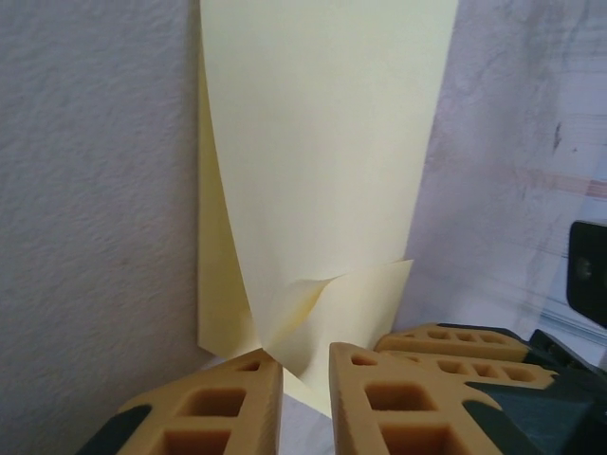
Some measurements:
The surface at column 358, row 341 sits 6 in from the camera.
Straight-line distance, the surface at column 128, row 256 to the surface at column 291, row 51: 2 in.
The distance between the lens and the surface at column 207, row 288 is 3 in.
From where the picture was taken, the surface at column 418, row 167 is about 6 in away.
From the camera's viewpoint, the closer of the mottled desk at pixel column 95, row 190 and the surface at column 291, row 51 is the mottled desk at pixel column 95, row 190.
The distance between the camera and the surface at column 600, row 289 comes out to 6 in.
Of the surface at column 462, row 277 and the surface at column 128, row 256, the one sitting further away is the surface at column 462, row 277.
The segment joining the surface at column 600, row 289 and the mottled desk at pixel column 95, row 190 has a length of 7 in.
